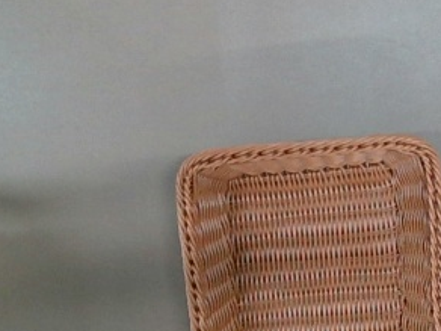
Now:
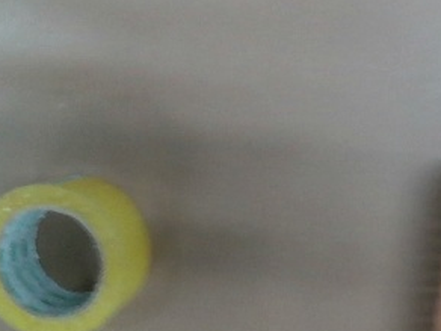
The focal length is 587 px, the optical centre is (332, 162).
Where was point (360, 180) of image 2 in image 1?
[131, 185]
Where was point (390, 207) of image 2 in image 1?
[156, 199]
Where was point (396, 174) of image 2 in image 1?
[154, 176]
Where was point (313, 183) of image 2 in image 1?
[100, 194]
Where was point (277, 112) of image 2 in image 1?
[63, 151]
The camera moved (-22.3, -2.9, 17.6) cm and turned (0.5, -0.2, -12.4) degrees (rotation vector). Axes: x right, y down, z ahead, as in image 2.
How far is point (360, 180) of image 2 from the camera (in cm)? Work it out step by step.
Same point in image 1: (131, 185)
Lens distortion: small
Without the rotation = (131, 185) rotated by (-0.5, 0.2, 12.4) degrees = (132, 147)
Disparity in x = 132 - 360 = -228 px
Pixels from centre = 132 - 332 = -200 px
Depth = (focal length * move right - pixels from centre * move ahead) / disparity = (587 * (-22.3) - (-200) * 17.6) / (-228) = (-13090.1 - (-3520)) / (-228) = -9570.1 / (-228) = 42.0 cm
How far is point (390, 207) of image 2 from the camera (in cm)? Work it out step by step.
Same point in image 1: (156, 199)
Lens distortion: small
Without the rotation = (156, 199) rotated by (-0.5, 0.2, 12.4) degrees = (154, 166)
Disparity in x = 154 - 390 = -236 px
Pixels from centre = 154 - 332 = -178 px
Depth = (focal length * move right - pixels from centre * move ahead) / disparity = (587 * (-22.3) - (-178) * 17.6) / (-236) = (-13090.1 - (-3132.8)) / (-236) = -9957.3 / (-236) = 42.2 cm
